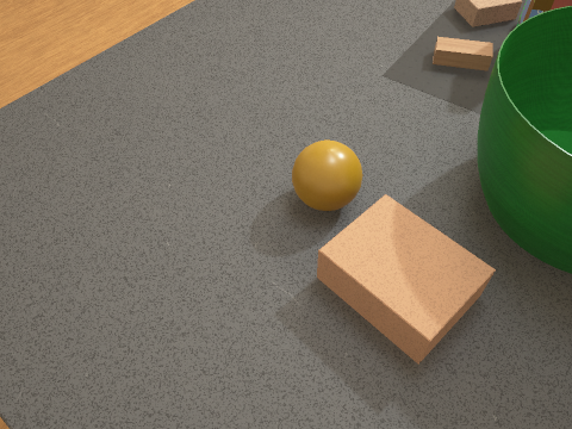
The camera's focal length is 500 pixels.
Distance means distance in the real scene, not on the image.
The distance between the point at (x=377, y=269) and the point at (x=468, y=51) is 0.361 meters.
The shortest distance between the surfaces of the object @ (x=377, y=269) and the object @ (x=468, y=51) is 0.271 meters.
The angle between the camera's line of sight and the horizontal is 52°.
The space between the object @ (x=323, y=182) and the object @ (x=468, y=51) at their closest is 0.232 meters.
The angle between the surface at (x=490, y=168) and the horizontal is 80°.
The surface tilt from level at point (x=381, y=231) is 0°.
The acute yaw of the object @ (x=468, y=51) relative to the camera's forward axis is 75°.
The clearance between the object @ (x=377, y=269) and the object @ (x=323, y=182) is 0.024 meters.
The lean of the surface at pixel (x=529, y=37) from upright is 2°.
